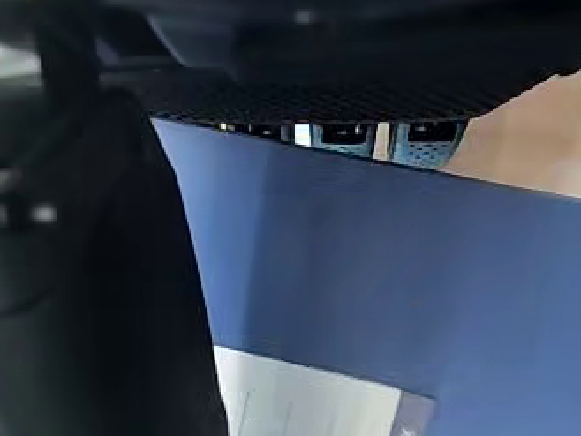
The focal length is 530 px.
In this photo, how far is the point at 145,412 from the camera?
6.0 centimetres

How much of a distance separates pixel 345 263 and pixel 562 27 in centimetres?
5.4

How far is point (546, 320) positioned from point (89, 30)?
0.288ft

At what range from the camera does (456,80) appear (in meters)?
0.066

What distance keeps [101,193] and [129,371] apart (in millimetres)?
19

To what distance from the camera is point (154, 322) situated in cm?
6.1

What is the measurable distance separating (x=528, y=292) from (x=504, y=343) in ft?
0.037

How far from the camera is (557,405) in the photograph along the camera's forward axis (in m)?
0.101

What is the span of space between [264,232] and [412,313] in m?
0.032

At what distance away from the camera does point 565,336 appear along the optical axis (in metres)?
0.098

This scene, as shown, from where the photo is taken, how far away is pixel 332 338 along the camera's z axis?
0.332ft

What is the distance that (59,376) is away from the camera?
53 mm

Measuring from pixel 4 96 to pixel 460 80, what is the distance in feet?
0.159

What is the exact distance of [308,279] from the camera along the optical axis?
9.9 cm

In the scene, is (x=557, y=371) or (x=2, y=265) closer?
(x=2, y=265)

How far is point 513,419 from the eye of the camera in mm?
103

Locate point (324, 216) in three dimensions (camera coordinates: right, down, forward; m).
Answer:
(0.006, 0.000, 0.099)

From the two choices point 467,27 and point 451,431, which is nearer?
point 467,27

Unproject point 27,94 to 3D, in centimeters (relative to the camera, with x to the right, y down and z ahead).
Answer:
(-2.3, -1.1, 5.1)

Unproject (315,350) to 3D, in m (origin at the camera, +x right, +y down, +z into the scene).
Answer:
(0.005, 0.026, 0.103)
